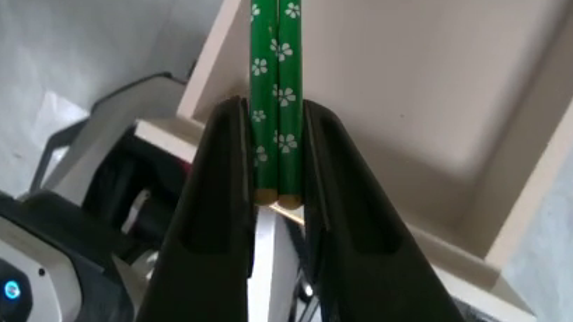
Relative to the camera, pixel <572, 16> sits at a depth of 21.1 inches.
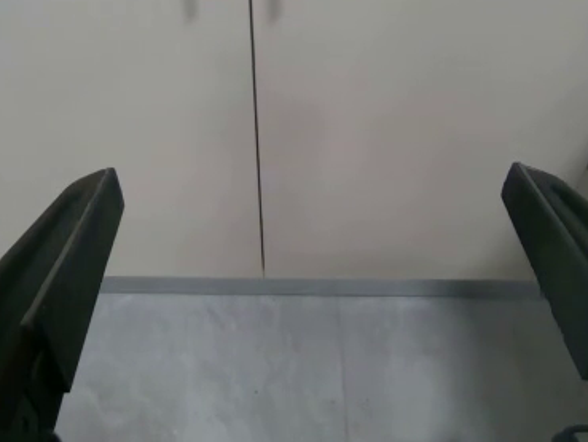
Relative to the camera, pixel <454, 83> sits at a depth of 22.5 inches.
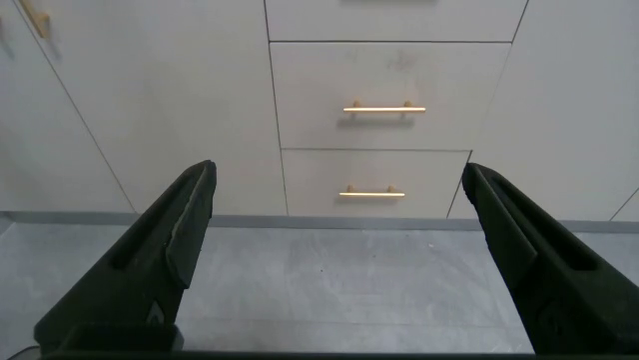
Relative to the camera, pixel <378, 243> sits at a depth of 36.4 inches.
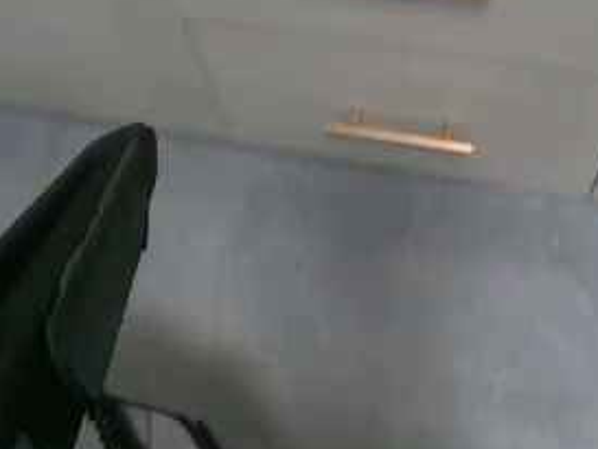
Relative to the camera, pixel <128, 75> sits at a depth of 31.6 inches.
